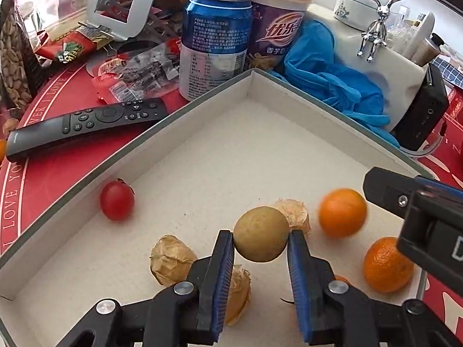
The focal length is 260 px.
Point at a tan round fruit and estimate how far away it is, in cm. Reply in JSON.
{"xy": [262, 231], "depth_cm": 11.0}
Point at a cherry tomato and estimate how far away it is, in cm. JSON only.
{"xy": [116, 198], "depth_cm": 13.9}
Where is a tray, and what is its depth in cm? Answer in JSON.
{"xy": [255, 142], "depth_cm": 22.1}
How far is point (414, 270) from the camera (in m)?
0.144
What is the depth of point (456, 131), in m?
0.376
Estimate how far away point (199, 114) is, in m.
0.203
